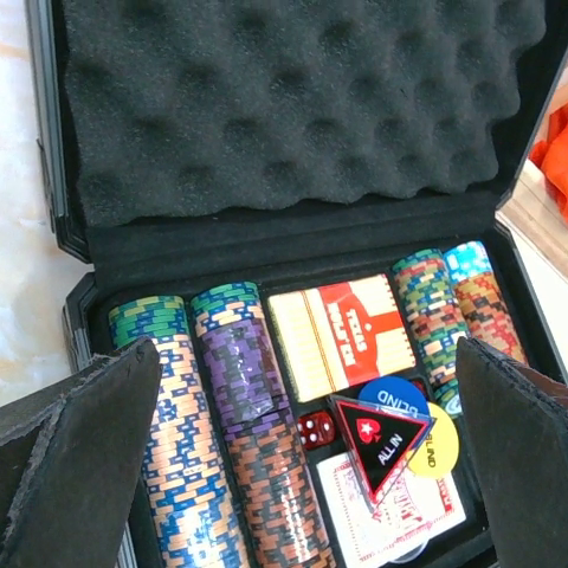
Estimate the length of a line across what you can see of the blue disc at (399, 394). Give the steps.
Actual size: about 4.2 cm
Edge pixels: (366, 385), (427, 402)
Size in the image = sqrt((427 - 366)^2 + (402 - 385)^2) = 63 px
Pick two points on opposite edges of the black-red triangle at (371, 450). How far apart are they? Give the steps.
Actual size: about 4.2 cm
Edge pixels: (364, 480), (383, 410)
Size in the image = sqrt((383 - 364)^2 + (480 - 410)^2) = 73 px
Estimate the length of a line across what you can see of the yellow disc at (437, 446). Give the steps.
Actual size: about 4.1 cm
Edge pixels: (427, 477), (448, 415)
Size in the image = sqrt((448 - 427)^2 + (477 - 415)^2) = 65 px
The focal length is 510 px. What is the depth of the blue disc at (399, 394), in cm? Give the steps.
Distance from the camera = focal length * actual size / size in the image = 510 * 4.2 / 63 = 34.0 cm
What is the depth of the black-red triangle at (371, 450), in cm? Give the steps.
Distance from the camera = focal length * actual size / size in the image = 510 * 4.2 / 73 = 29.3 cm
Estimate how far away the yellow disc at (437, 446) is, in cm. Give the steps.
Distance from the camera = focal length * actual size / size in the image = 510 * 4.1 / 65 = 32.2 cm
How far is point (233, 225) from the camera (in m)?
0.28
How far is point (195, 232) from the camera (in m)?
0.27
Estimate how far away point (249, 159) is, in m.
0.27
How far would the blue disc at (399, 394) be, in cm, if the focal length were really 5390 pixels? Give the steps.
Distance from the camera = focal length * actual size / size in the image = 5390 * 4.2 / 63 = 359.3 cm
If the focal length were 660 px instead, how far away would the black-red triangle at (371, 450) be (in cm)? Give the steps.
Distance from the camera = focal length * actual size / size in the image = 660 * 4.2 / 73 = 38.0 cm
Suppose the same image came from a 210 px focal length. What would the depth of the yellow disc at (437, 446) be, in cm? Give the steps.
Distance from the camera = focal length * actual size / size in the image = 210 * 4.1 / 65 = 13.2 cm
